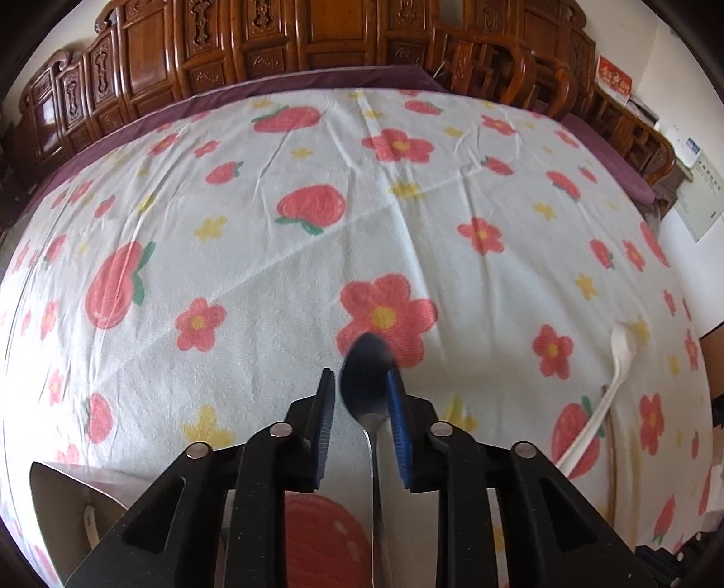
Between pixel x=378, y=97 and pixel x=260, y=93, the greater distance from the camera belongs to pixel x=260, y=93.
Given pixel x=575, y=440 and pixel x=565, y=288, the farther one from the lens is pixel x=565, y=288.
The camera is separated from pixel x=334, y=200 by nineteen centimetres.
Depth comparison of pixel x=159, y=240 and pixel x=375, y=452: the farther is pixel x=159, y=240.
